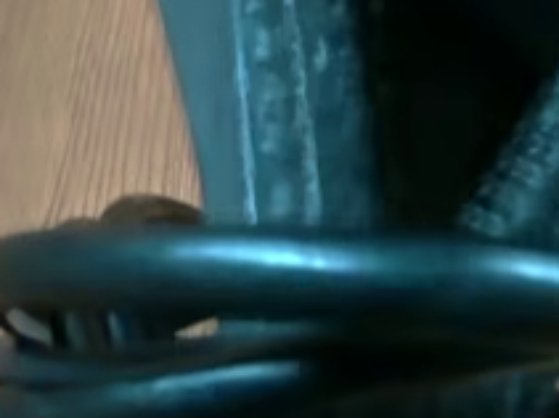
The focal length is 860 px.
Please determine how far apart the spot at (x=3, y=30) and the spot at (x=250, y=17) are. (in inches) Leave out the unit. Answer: 30.1
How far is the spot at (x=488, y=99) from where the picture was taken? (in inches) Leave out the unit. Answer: 3.7
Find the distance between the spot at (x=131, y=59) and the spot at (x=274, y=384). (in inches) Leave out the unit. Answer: 25.8
